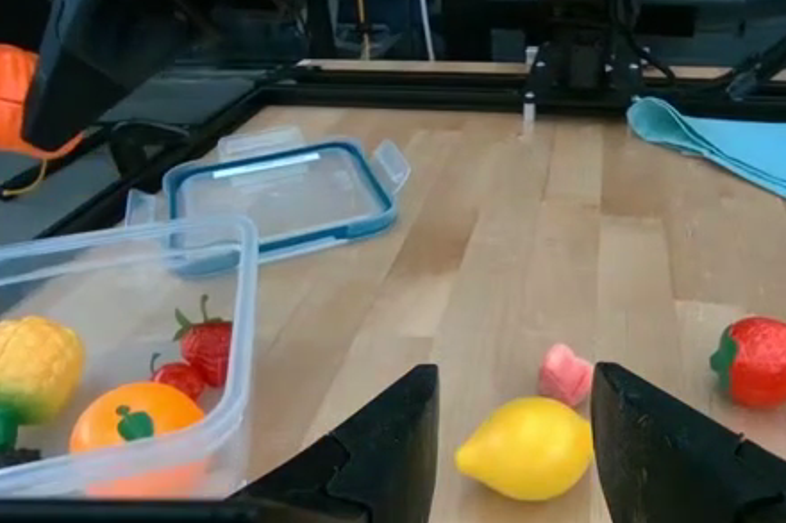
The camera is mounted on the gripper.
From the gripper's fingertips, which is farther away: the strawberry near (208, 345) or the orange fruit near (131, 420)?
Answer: The strawberry
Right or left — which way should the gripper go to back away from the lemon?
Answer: Left
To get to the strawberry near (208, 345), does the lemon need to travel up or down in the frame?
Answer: Up
